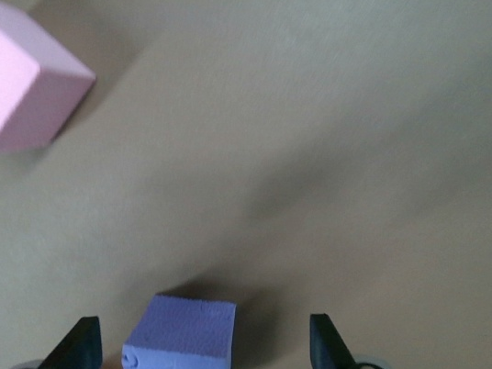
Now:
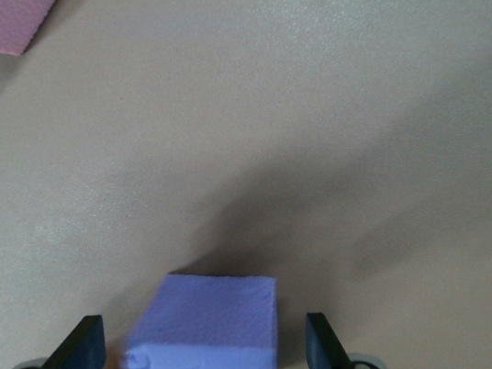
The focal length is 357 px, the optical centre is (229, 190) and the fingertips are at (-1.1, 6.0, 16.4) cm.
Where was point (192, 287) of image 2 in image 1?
[172, 307]
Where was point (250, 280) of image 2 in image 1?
[216, 304]
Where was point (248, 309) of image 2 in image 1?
[211, 328]
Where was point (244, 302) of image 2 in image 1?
[209, 322]
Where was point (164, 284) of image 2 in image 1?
[152, 303]
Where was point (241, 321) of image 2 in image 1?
[205, 337]
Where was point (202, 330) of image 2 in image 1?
[176, 341]
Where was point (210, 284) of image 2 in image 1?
[187, 305]
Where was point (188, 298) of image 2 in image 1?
[169, 316]
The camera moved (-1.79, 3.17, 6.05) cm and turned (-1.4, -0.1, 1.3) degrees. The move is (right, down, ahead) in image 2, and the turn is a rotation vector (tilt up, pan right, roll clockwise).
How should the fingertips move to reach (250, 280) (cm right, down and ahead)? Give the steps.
In image 1: (216, 304)
Lens distortion: small
With the camera's turn undone = (216, 304) rotated by (1.4, 0.1, -1.3) degrees = (219, 295)
Parallax in x = 219 - 250 = -31 px
Pixels from centre = 219 - 229 = -10 px
Depth = (focal length * move right - pixels from centre * move ahead) / parallax = (357 * (-1.79) - (-10) * 6.05) / (-31) = (-639.03 - (-60.5)) / (-31) = -578.53 / (-31) = 18.7 cm
Right of the camera = (x - centre x) * depth / focal length = (250 - 229) * 18.7 / 357 = 1.1 cm
Down from the camera = (y - centre y) * depth / focal length = (280 - 190) * 18.7 / 357 = 4.7 cm
From the fingertips = (right, down, depth) - fingertips = (1.1, 4.7, 18.7) - (-1.1, 6.0, 16.4) = (2.2, -1.3, 2.3) cm
Would closing now pinch that exact spot? no
